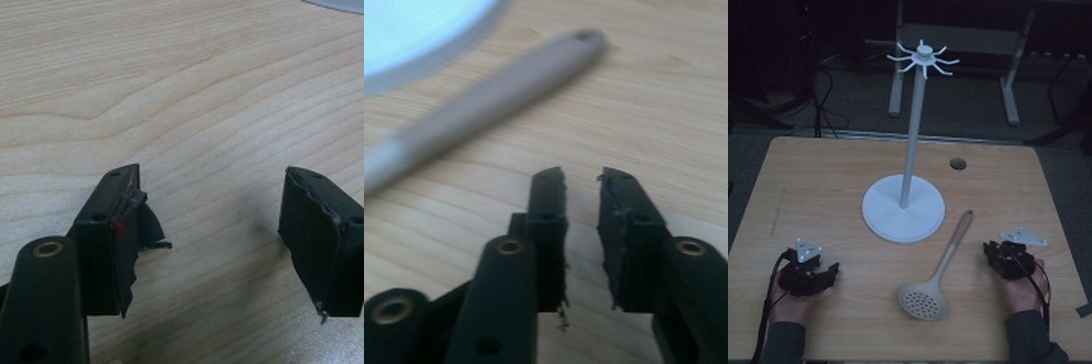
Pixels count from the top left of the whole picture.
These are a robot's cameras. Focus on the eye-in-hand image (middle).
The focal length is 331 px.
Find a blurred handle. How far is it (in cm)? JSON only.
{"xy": [455, 121], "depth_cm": 14.2}
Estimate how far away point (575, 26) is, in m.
0.20
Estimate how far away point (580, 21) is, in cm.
20.2
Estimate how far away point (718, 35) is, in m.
0.19
